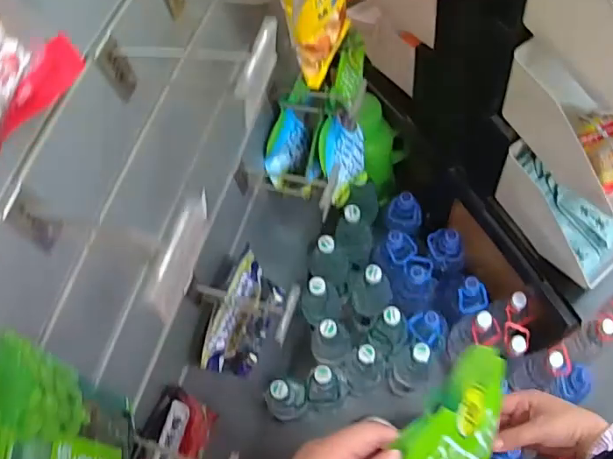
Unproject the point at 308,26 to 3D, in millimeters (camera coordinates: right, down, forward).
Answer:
(6, -212, 541)

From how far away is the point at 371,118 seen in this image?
119.3 centimetres

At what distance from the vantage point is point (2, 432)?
29.0 cm

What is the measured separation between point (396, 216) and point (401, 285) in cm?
16.1

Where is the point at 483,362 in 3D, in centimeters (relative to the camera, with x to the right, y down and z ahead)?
(13.2, 9.5, 37.1)

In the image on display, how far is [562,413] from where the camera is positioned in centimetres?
43.9

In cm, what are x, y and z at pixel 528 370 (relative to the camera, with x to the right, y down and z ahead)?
(51.8, 31.5, 113.8)

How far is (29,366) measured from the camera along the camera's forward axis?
324 mm

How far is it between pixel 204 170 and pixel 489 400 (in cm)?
36.8

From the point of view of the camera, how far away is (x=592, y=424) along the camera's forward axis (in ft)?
1.384

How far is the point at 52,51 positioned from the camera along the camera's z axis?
0.894 feet

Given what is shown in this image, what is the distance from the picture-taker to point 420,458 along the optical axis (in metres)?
0.335

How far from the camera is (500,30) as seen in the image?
0.722 m

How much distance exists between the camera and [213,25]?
506 mm
